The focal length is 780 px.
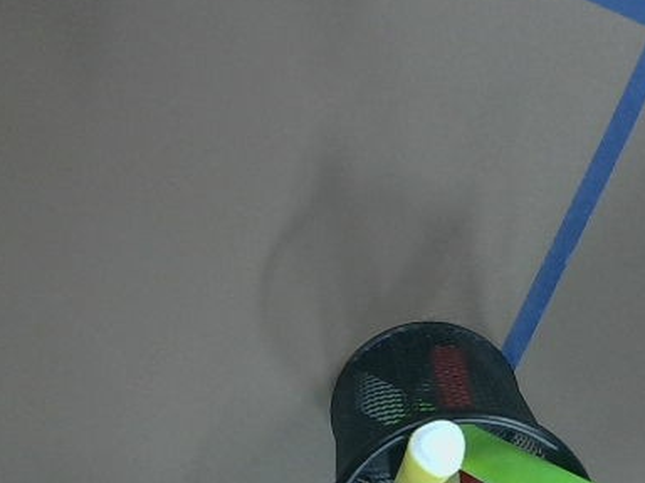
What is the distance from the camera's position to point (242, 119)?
0.312 metres

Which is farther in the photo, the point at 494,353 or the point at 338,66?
the point at 494,353

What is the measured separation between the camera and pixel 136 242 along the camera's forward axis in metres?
0.322

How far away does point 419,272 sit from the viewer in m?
0.325

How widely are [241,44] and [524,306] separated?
0.521ft

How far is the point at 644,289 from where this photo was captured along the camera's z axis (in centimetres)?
32.7

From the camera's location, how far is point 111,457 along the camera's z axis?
343 mm

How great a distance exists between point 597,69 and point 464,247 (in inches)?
3.50

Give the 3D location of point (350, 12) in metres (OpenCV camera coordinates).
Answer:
(0.011, -0.089, 0.303)

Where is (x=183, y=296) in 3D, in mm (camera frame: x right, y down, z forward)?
(-57, 23, 327)

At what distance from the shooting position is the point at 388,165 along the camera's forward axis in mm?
315

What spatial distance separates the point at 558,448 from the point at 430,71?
152mm

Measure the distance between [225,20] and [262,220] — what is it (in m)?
0.079

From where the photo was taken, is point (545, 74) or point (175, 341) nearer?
point (545, 74)

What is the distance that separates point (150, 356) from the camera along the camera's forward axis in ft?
1.093

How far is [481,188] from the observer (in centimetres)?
31.7

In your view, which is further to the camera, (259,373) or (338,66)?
(259,373)

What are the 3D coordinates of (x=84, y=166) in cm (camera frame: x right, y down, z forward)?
(-9.4, -3.0, 31.6)

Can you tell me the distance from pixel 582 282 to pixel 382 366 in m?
0.093

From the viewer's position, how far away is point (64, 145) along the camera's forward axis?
1.030 ft

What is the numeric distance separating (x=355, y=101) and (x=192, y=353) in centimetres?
12.5
